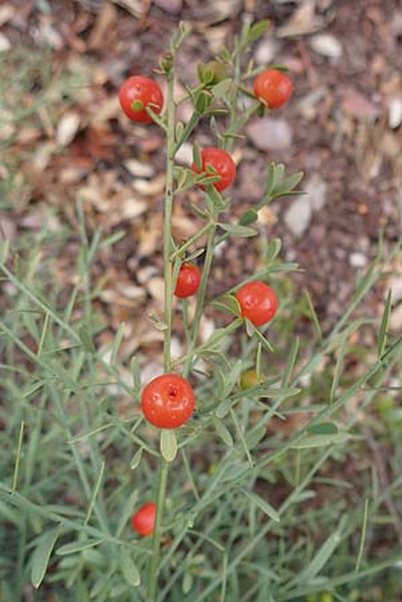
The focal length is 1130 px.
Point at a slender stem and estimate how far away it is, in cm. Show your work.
Location: (169, 224)
Edge pixels: (166, 371), (172, 68)
Apparent size = √((172 − 166)² + (371 − 68)²) = 303 px
True size ≈ 4.3 cm
Depth = focal length × true size ÷ apparent size = 1130 × 4.3 ÷ 303 = 16.0 cm
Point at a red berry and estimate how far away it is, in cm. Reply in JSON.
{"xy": [168, 402], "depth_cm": 15.5}
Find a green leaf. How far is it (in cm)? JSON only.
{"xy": [383, 325], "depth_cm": 16.0}
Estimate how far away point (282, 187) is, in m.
0.17
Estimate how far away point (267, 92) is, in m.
0.17
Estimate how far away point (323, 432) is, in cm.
16.8
